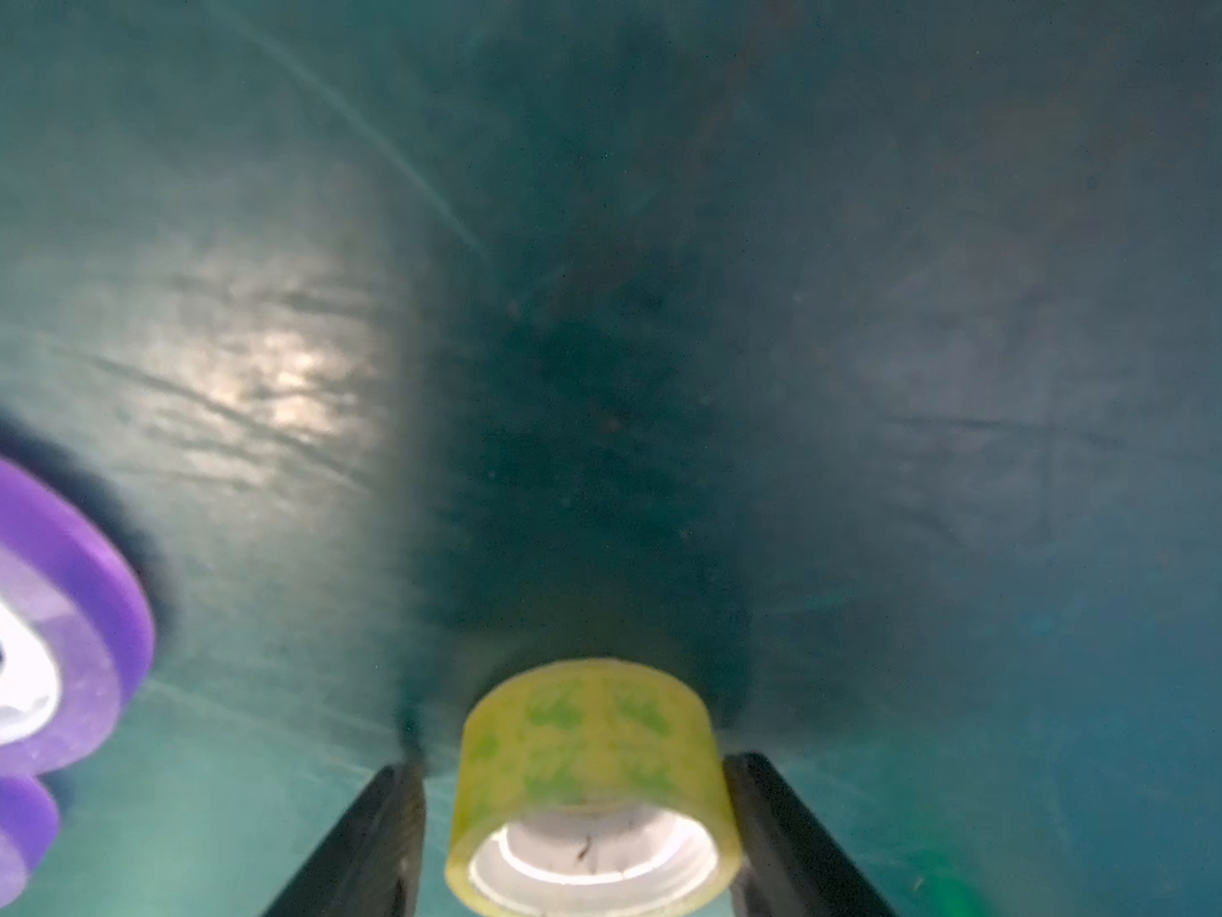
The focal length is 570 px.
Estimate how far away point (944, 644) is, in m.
0.086
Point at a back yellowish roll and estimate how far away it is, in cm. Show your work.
Location: (591, 748)
Edge pixels: (456, 796), (728, 796)
Span in the image = 728 − 456 = 272 px
Real span ≈ 3.8 cm
Distance from the camera = focal length × real span ÷ span in the image = 570 × 3.8 ÷ 272 = 8.0 cm
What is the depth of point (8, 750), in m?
0.081
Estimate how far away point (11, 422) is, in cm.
6.3
